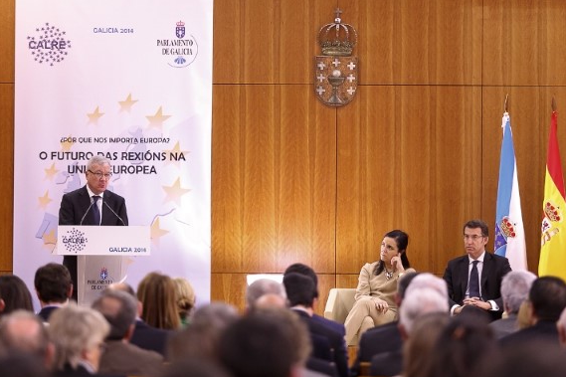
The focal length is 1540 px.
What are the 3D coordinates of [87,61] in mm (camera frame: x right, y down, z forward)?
(-1925, -1251, 15125)

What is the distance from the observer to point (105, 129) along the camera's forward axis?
49.6ft

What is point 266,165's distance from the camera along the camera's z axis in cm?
1528

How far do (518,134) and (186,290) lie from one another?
6767 millimetres

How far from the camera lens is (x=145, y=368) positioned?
7088 mm

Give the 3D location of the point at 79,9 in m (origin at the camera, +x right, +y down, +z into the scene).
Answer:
(-2.01, -1.76, 15.16)

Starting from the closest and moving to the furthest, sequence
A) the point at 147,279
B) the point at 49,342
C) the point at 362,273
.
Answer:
the point at 49,342
the point at 147,279
the point at 362,273

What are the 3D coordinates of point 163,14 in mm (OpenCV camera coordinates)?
(-1176, -1714, 15162)

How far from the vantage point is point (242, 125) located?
1528 cm

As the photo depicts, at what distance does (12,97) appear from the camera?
15.2 metres

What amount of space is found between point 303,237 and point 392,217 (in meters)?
0.90

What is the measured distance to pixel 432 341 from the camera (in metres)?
5.05

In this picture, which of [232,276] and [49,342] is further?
[232,276]

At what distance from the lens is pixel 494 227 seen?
15147mm

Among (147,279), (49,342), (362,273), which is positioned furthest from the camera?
(362,273)

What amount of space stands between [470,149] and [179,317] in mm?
6620

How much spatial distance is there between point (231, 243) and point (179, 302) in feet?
19.9

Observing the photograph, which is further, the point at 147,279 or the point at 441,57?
the point at 441,57

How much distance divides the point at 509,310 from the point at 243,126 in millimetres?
6166

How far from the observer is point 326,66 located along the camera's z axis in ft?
49.7

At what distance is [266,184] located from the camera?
15.3 m

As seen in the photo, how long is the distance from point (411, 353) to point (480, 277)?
26.5ft

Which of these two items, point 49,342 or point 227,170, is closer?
point 49,342
